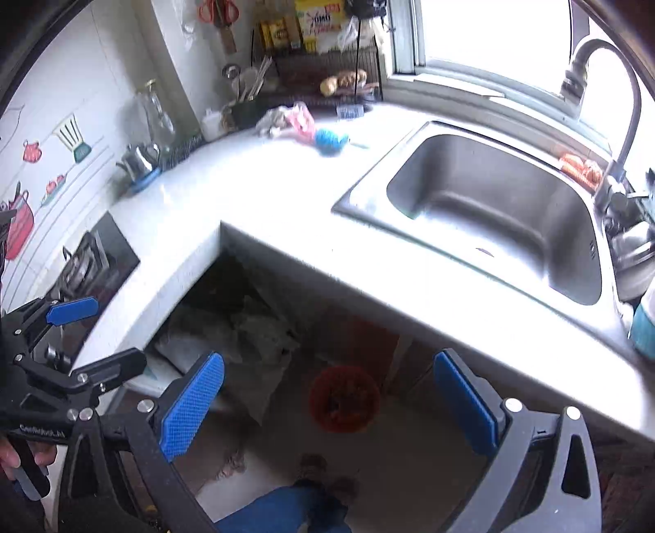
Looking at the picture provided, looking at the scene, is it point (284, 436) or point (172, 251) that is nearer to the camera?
point (172, 251)

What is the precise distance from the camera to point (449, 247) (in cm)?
25.7

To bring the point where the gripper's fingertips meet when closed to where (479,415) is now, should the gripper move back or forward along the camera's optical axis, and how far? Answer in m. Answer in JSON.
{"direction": "back", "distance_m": 0.068}

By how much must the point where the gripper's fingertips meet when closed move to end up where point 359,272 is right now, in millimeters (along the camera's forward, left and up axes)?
(132, -31, 44)

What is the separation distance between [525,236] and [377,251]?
46.7cm

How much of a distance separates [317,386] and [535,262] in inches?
27.03

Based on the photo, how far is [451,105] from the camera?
0.445m

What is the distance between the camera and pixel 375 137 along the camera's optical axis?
0.416 m

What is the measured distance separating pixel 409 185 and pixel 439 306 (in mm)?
279

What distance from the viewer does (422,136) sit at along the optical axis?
0.421m

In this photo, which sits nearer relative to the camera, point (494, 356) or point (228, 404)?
point (494, 356)

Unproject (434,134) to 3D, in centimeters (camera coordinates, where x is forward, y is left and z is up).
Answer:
(42.9, -22.3, 30.7)

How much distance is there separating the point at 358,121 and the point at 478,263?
408 mm

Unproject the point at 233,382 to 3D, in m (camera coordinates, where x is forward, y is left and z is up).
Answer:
(0.705, 0.300, -0.323)

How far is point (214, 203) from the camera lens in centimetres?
38.0

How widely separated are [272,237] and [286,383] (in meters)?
0.772

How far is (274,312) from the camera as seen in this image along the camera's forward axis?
0.719m

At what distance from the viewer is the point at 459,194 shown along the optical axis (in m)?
0.527

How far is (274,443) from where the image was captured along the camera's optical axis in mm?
795

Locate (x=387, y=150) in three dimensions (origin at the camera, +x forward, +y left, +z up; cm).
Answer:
(38.5, -10.2, 22.5)

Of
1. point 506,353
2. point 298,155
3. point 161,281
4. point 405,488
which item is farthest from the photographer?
point 405,488

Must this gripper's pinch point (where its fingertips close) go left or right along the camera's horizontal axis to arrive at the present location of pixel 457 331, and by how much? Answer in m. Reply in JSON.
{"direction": "right", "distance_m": 0.121}

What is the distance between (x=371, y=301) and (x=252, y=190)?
26.8cm

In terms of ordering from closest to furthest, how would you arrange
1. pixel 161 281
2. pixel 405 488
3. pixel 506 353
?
pixel 506 353
pixel 161 281
pixel 405 488

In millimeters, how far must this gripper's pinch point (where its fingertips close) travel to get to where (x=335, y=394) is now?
779

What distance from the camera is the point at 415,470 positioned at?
66.9 cm

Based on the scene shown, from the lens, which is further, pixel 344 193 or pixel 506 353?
pixel 344 193
